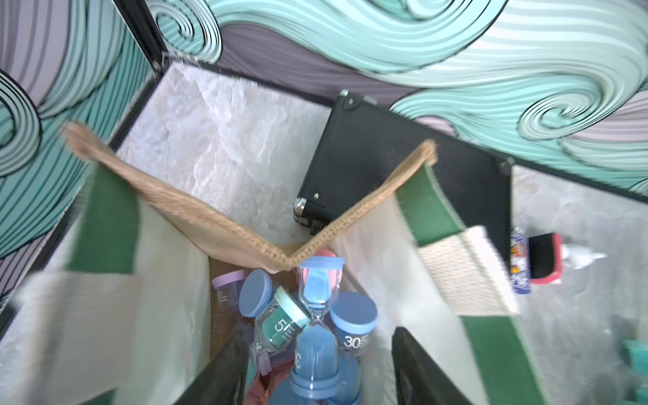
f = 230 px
To center the blue hourglass seen at (316, 348) on the gripper's axis, what sideways and vertical motion is required in cm? Digits only. Positive means right and down.
=> -0.3, +8.9
Ignoring left-right and up-down, how far ahead of the fingers along the gripper's axis is the blue hourglass seen at (316, 348) in cm? Digits only.
=> 5.2
